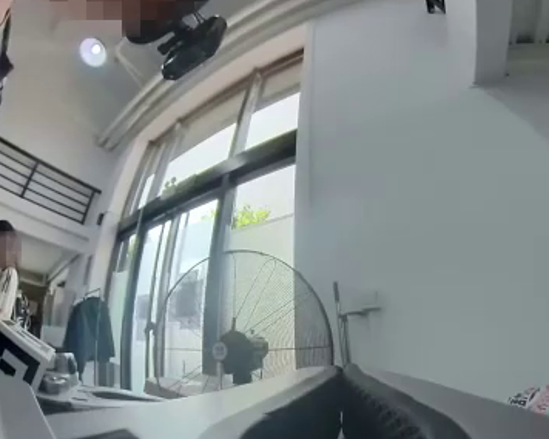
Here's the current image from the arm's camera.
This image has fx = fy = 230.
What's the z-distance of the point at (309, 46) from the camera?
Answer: 236.2 cm
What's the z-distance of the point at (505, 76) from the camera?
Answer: 93.0 cm
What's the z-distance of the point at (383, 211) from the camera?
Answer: 105.4 cm
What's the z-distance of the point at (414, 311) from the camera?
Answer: 78.5 cm
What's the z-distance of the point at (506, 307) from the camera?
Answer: 56.7 cm
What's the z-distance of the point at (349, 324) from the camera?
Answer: 92.4 cm
